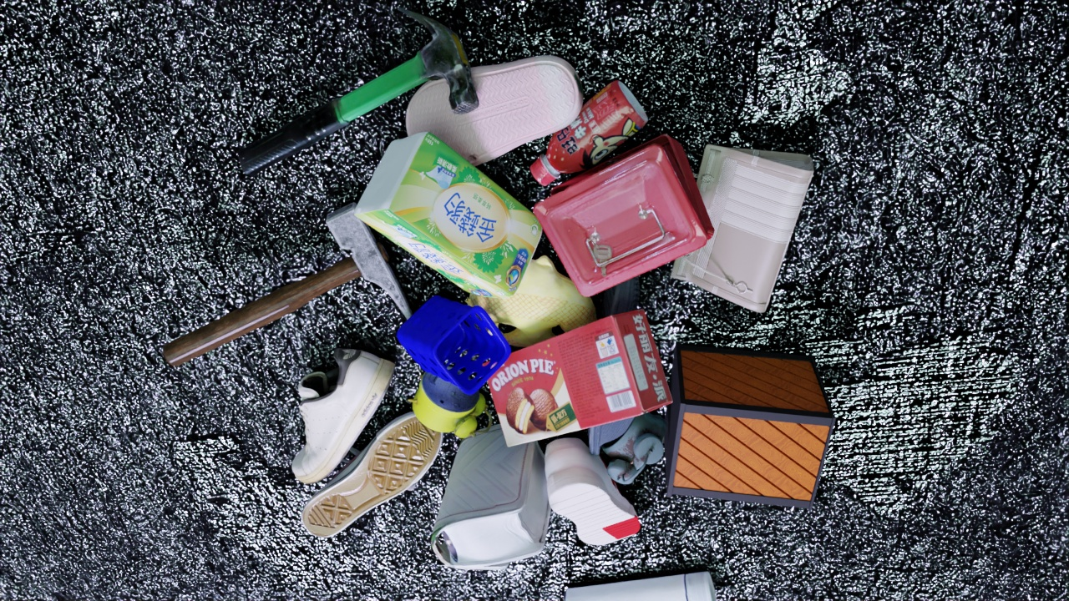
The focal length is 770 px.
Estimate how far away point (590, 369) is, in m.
0.887
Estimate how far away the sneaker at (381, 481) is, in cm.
110.8
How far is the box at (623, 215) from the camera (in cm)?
84.8
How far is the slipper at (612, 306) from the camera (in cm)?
96.8
